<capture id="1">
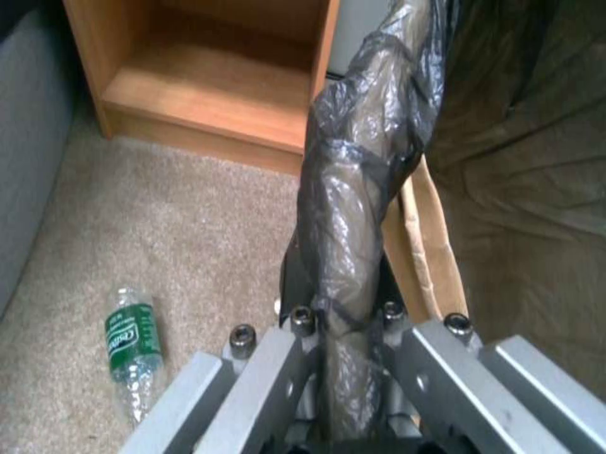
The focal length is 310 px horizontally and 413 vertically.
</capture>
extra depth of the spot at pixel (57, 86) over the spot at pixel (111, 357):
16.5 cm.
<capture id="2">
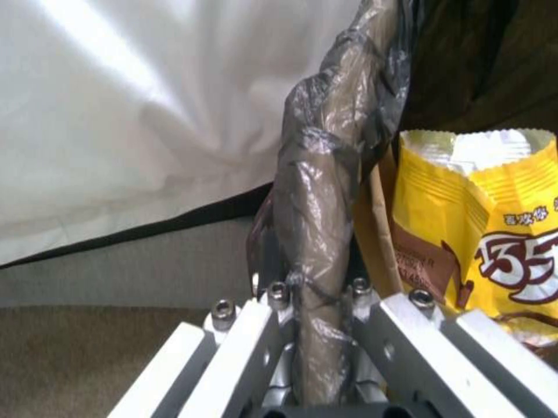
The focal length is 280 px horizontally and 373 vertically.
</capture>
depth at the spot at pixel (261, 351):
8.5 cm.
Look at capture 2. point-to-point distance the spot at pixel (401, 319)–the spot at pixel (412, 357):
0.9 cm.
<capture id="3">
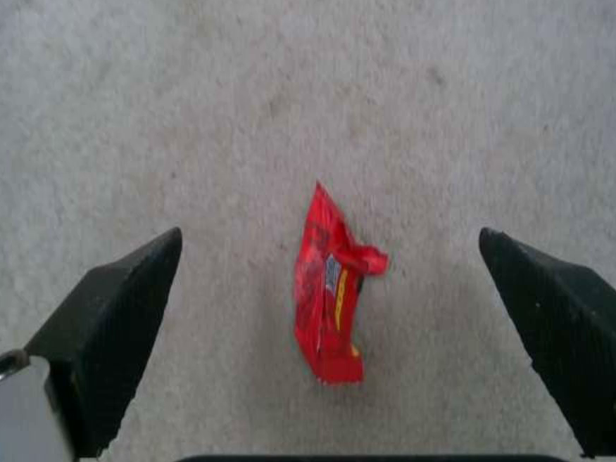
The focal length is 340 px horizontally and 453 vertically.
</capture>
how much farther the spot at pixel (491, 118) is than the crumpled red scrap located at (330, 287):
3.9 cm.
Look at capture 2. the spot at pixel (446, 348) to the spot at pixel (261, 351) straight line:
5.0 cm.
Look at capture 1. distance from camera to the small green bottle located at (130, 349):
39.9 cm.
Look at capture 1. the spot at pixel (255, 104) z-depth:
64.6 cm.
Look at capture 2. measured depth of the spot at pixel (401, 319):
8.3 cm.
